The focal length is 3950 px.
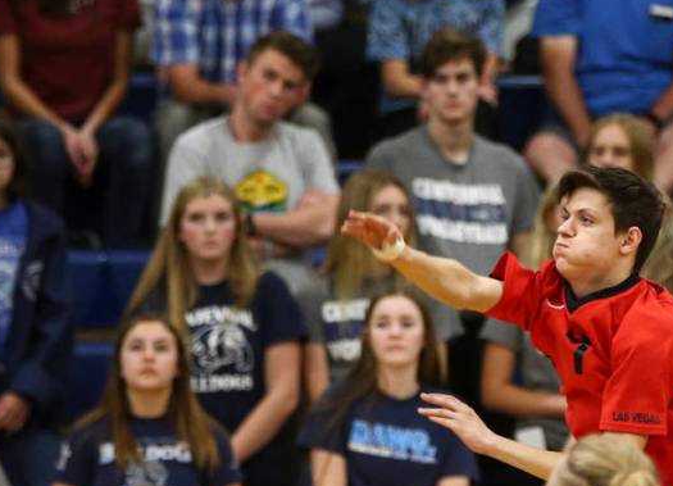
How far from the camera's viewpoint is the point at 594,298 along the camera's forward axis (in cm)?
1112

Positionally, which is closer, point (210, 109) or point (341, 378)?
point (341, 378)

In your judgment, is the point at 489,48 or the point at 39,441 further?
the point at 489,48

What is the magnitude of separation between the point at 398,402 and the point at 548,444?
0.96 meters

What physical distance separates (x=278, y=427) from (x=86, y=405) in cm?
216

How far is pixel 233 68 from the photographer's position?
20032mm

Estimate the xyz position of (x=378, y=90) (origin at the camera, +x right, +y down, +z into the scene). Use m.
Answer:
(0.23, -0.83, 21.43)

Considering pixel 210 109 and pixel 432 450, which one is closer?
pixel 432 450

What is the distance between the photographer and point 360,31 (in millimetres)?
21119

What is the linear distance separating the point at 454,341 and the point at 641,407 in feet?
24.1

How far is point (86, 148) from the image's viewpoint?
766 inches

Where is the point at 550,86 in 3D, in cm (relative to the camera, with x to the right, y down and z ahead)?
(108, -79, 1994)

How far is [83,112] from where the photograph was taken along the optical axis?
2009cm

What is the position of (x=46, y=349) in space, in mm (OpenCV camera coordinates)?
(-1276, 468, 17391)

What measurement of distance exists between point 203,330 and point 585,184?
6.03 meters

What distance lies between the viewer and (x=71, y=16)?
2015 cm

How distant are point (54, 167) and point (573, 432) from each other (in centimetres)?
831

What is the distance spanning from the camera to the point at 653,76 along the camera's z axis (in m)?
20.1

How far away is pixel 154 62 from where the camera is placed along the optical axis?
66.6 ft

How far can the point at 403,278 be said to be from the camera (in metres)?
17.2

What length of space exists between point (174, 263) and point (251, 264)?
13.7 inches
